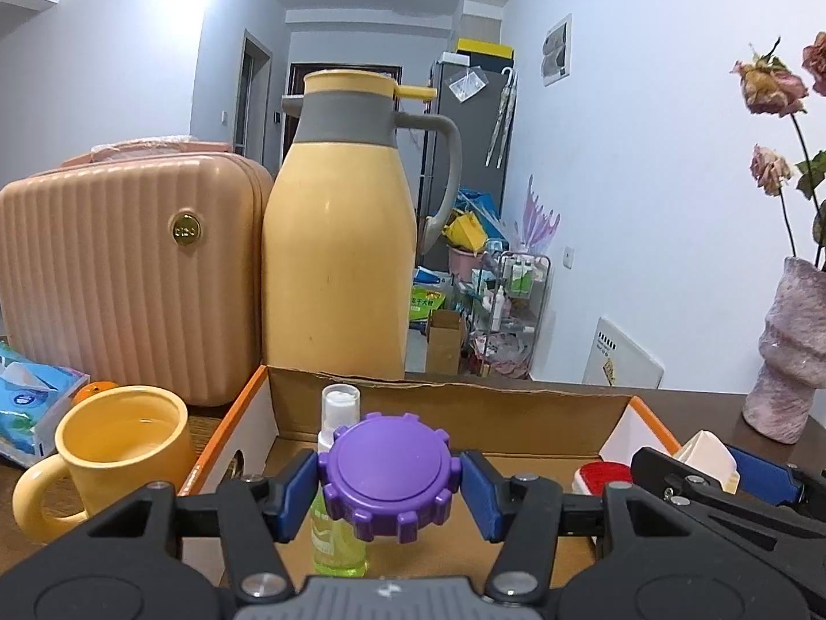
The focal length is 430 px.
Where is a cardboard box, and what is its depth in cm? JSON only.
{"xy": [445, 326], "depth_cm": 209.8}
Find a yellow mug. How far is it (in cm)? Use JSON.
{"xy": [126, 438], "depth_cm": 27.0}
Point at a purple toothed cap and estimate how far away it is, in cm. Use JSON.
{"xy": [391, 472], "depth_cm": 13.9}
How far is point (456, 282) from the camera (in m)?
2.615
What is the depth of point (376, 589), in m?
0.059
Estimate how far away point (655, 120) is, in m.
0.989
